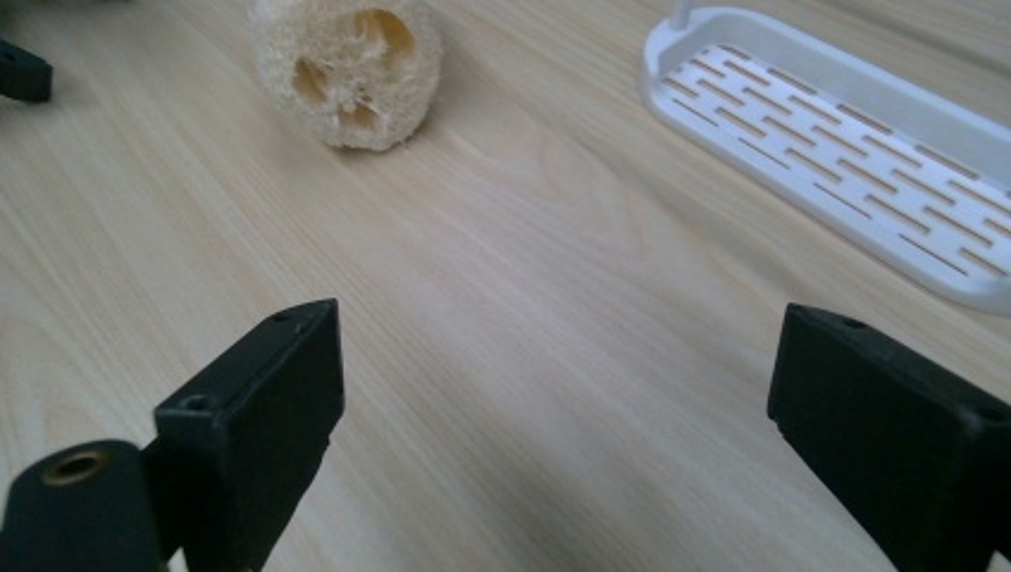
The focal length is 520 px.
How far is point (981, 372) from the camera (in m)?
0.148
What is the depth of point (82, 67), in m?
0.244
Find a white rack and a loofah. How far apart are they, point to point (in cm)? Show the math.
White rack: pixel (838, 132), depth ≈ 19.8 cm
Loofah: pixel (346, 72), depth ≈ 17.8 cm
Offset in the image plane ≈ 18.3 cm
Depth offset = 19.8 - 17.8 = 2.0 cm
Straight-line distance = √(offset in the image plane² + depth offset²) = √(18.3² + 2.0²) = 18.4 cm
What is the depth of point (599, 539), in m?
0.130
